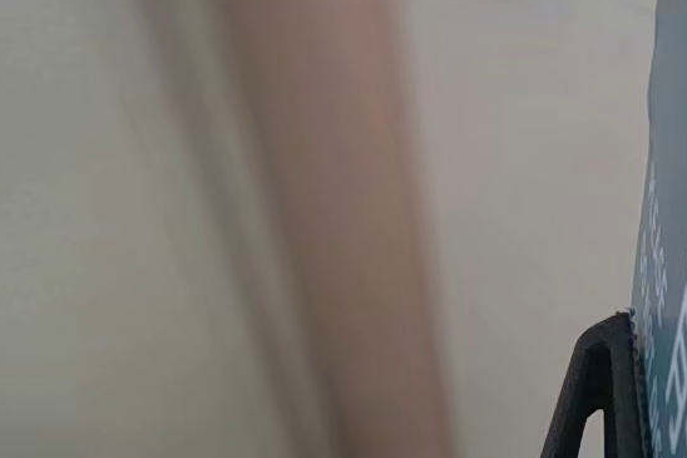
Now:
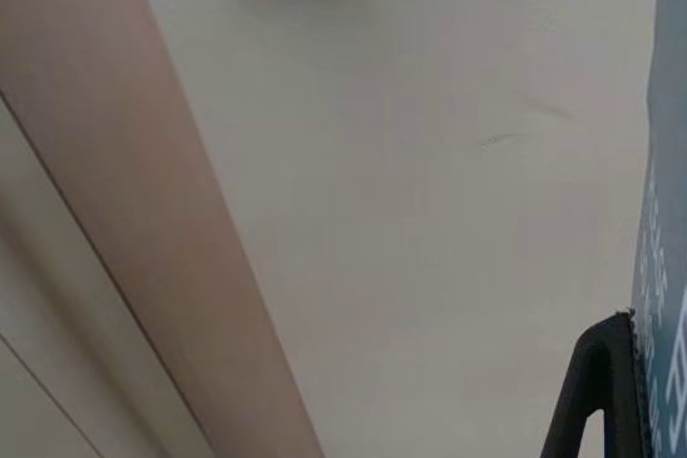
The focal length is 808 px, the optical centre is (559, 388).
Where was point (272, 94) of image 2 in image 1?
[465, 56]
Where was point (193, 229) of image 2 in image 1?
[375, 227]
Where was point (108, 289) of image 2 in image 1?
[292, 302]
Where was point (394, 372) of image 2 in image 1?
[523, 297]
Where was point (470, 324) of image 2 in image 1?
[587, 227]
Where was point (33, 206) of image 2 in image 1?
[253, 219]
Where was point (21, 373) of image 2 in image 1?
[218, 354]
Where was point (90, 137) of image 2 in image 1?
[311, 153]
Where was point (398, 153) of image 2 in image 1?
[548, 81]
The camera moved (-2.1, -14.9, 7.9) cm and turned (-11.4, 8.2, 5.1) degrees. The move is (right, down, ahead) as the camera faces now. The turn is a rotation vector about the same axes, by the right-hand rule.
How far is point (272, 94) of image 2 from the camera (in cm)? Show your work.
Match in image 1: (465, 56)
Lens distortion: small
Without the rotation = (465, 56) rotated by (11.4, -8.2, -5.1) degrees = (285, -150)
Shift in y = -150 − 94 = -244 px
Pixels from centre = -150 − 388 = -538 px
Depth = (focal length × move down − pixels from centre × move ahead) / shift = (808 × (-14.9) − (-538) × 7.9) / (-244) = (-12039.2 − (-4250.2)) / (-244) = -7789 / (-244) = 31.9 cm
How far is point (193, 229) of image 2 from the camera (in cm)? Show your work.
Match in image 1: (375, 227)
Lens distortion: small
Without the rotation = (375, 227) rotated by (11.4, -8.2, -5.1) degrees = (209, 63)
Shift in y = 63 − 229 = -166 px
Pixels from centre = 63 − 388 = -325 px
Depth = (focal length × move down − pixels from centre × move ahead) / shift = (808 × (-14.9) − (-325) × 7.9) / (-166) = (-12039.2 − (-2567.5)) / (-166) = -9471.7 / (-166) = 57.1 cm
